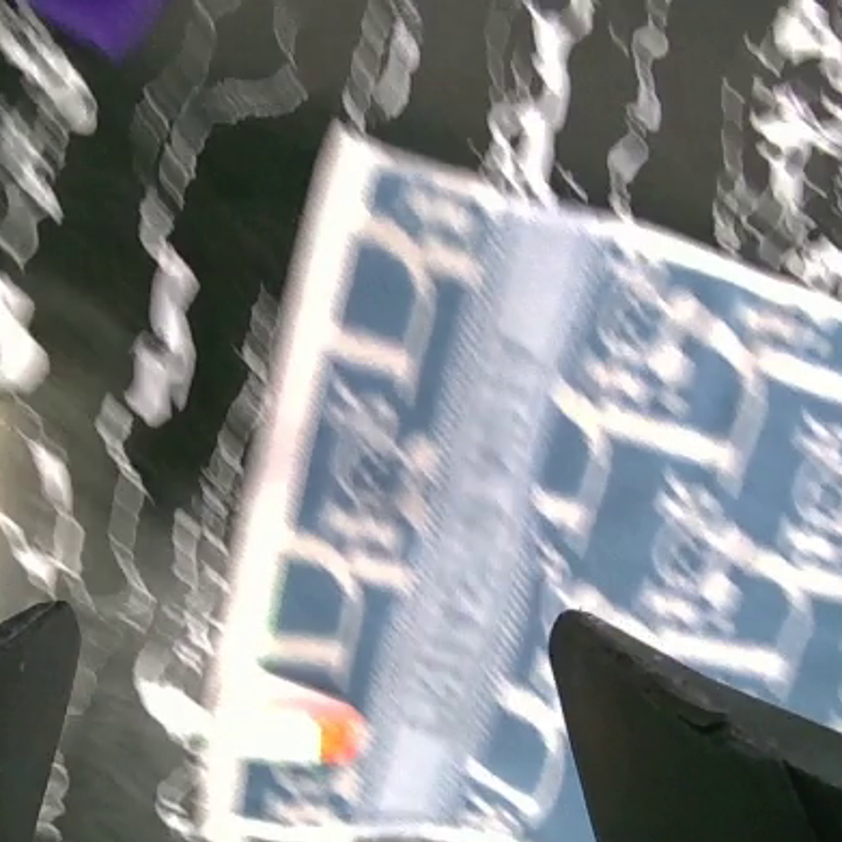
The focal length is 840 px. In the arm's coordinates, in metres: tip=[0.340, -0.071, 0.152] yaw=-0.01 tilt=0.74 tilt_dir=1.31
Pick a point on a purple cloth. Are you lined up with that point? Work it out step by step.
Purple cloth: pixel (113, 37)
Spot straight below the gripper: (227, 516)
Offset right in the image ≈ -0.034 m
Offset up in the image ≈ 0.149 m
Image right, in the arm's axes = (cos(yaw), sin(yaw)) = (cos(-0.01), sin(-0.01)) = (1.000, -0.010)
Image up, in the arm's axes = (-sin(yaw), cos(yaw)) = (0.010, 1.000)
Move = offset right * image right + offset up * image up = -0.034 * (1.000, -0.010) + 0.149 * (0.010, 1.000) = (-0.033, 0.149) m
Goal = tip + move = (0.340, -0.071) + (-0.033, 0.149) = (0.307, 0.078) m
Distance to move = sqrt((-0.033)^2 + 0.149^2) = 0.153 m
Lined up (within 0.02 m)? 0.153 >= 0.02, so no
